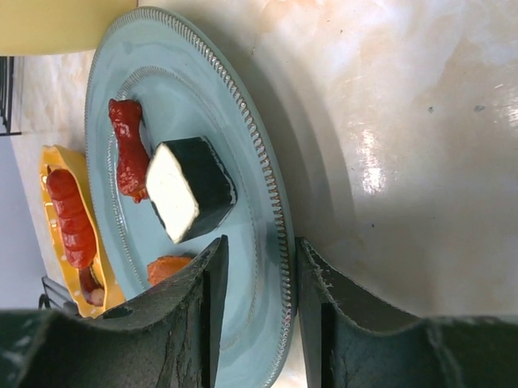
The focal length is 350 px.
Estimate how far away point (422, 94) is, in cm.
10.2
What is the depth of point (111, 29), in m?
0.196
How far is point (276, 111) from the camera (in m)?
0.146
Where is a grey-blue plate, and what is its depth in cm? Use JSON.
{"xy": [159, 65], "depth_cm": 17.8}
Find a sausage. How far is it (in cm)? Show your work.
Position in the image: (78, 236)
Edges: (58, 169), (86, 266)
Span in the image = √((86 - 58)² + (266 - 169)²) = 101 px
Actual span ≈ 9.2 cm
Distance from the camera = focal length × actual span / span in the image = 350 × 9.2 / 101 = 31.9 cm
